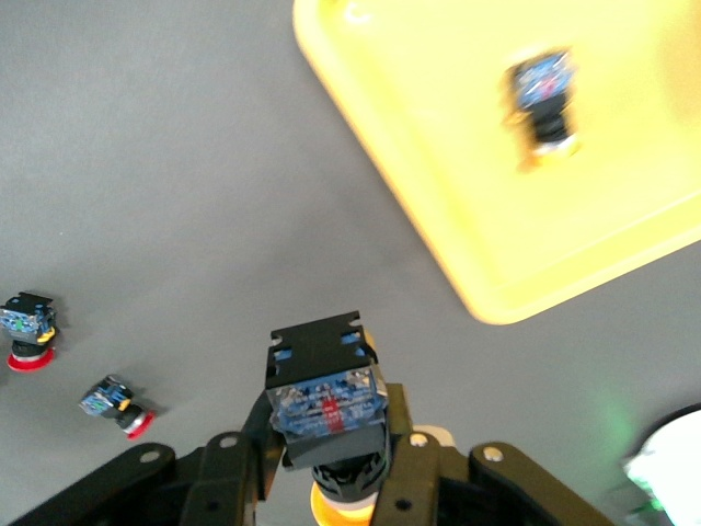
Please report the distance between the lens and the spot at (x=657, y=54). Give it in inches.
Depth: 12.1 inches.

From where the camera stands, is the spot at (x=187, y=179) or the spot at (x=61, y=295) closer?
The spot at (x=187, y=179) is closer to the camera.

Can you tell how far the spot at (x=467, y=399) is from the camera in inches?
The depth is 19.8 inches.

